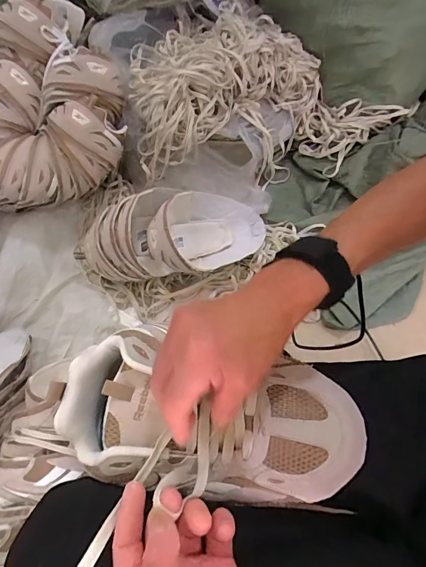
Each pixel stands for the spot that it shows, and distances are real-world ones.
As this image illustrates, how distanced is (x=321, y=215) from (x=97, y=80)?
1.807ft

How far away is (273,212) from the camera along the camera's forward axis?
0.83 m

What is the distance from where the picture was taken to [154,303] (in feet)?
2.38

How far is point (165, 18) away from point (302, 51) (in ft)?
1.22

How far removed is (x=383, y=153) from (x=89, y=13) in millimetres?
741

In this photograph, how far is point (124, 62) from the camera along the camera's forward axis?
0.72m

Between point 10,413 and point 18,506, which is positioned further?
point 10,413

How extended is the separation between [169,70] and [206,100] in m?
0.09

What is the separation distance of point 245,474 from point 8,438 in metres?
0.41

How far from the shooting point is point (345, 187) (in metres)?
0.83

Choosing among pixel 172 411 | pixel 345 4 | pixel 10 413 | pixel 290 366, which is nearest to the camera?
pixel 172 411

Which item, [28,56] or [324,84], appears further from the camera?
[324,84]

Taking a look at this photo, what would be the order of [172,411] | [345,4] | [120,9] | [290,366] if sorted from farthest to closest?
[120,9], [345,4], [290,366], [172,411]

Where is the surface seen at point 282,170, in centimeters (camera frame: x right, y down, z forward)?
(17.3, -28.8, 88.0)

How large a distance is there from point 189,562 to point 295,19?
1.03 m

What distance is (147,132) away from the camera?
0.69 meters

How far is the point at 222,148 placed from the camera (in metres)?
0.78

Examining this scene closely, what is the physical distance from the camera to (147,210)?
2.264 feet

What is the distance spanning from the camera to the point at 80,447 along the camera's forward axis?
0.29 meters

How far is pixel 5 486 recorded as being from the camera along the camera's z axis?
47.5 centimetres

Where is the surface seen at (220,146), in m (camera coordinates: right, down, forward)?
(0.016, -0.313, 0.776)

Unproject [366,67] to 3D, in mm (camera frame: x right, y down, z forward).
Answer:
(344, -487, 774)

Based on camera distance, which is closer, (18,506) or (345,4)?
(18,506)
